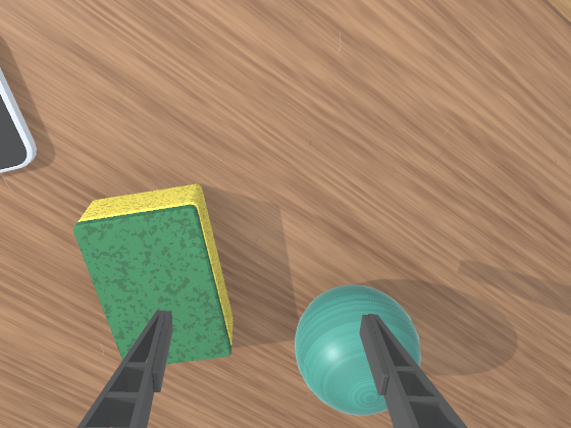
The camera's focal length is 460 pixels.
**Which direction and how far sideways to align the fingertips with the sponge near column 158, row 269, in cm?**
5.2 cm left.

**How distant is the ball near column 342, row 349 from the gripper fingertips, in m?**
0.082 m, roughly.

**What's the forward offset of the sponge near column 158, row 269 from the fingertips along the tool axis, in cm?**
Estimated 7.1 cm.

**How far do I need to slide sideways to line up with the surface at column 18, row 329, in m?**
It's 0.151 m left.

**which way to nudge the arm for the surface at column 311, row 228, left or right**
Hmm, right.

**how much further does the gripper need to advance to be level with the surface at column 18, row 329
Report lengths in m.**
About 0.103 m along the axis.

